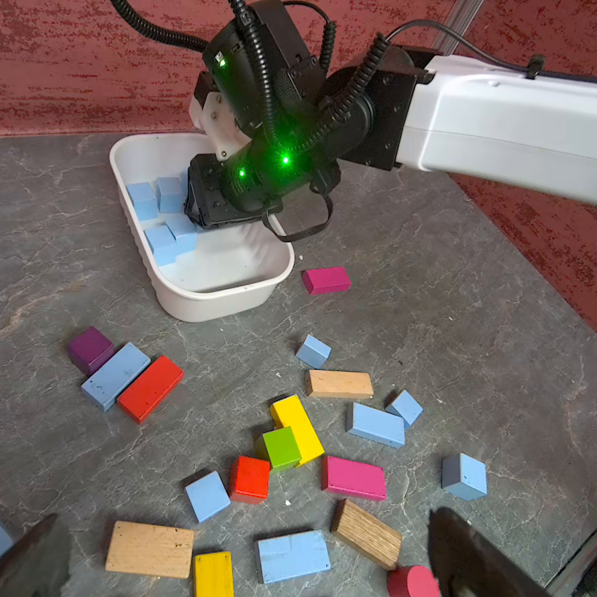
**Assuming x increases rightward, does the blue block at column 110, row 380 have a larger x-coordinate than the image's centre pixel? Return JSON.**
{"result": "no"}

**Taking the pink block at column 352, row 479 as zero, is the gripper's sideways error toward the camera's left or right? Return JSON.**
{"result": "left"}

**Two claims: the pink block at column 352, row 479 is to the left of the blue block at column 110, row 380, or the pink block at column 352, row 479 is to the right of the blue block at column 110, row 380, from the camera's view. Which direction appears in the false claim: left or right? Return JSON.**
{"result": "left"}

**If this photo were flipped upside down, would the blue block at column 110, row 380 appear above the pink block at column 352, row 479? Return JSON.**
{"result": "no"}

